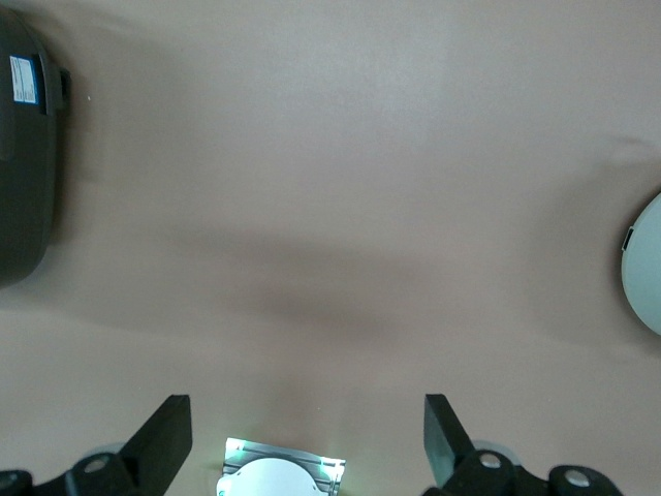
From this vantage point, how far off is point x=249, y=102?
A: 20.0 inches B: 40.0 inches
A
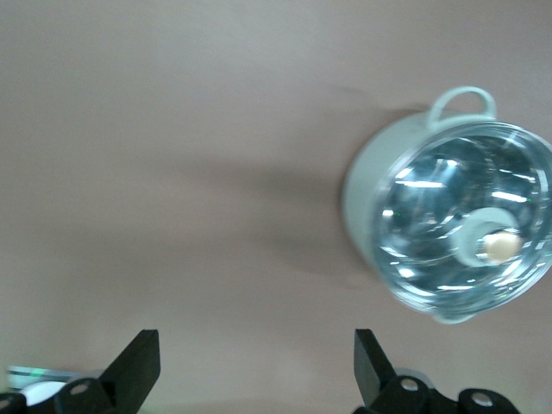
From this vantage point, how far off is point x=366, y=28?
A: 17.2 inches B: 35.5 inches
A
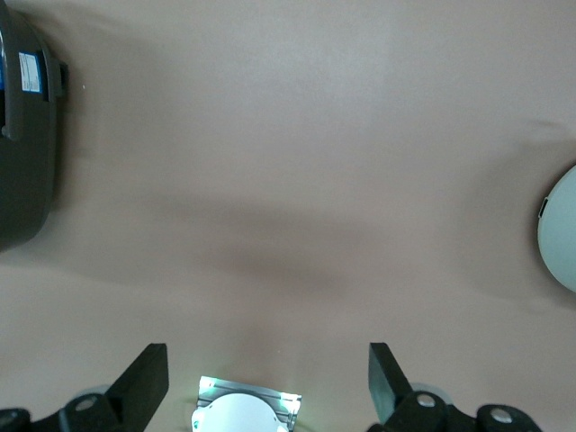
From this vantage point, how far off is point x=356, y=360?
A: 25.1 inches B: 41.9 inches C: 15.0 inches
A
